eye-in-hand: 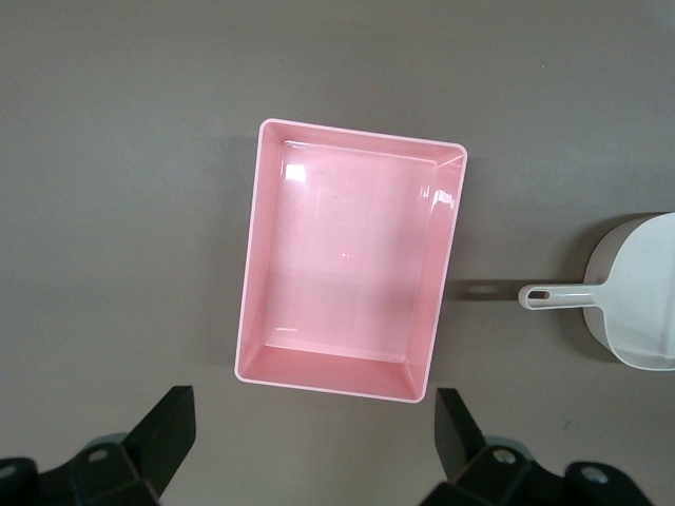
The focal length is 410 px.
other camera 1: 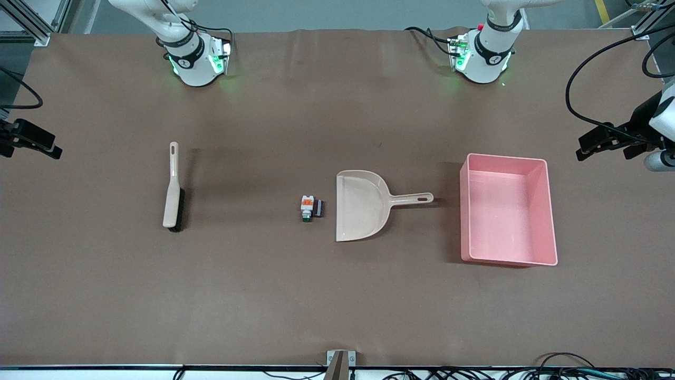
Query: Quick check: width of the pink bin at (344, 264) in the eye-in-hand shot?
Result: The width of the pink bin at (344, 264) in the eye-in-hand shot is 0.24 m.
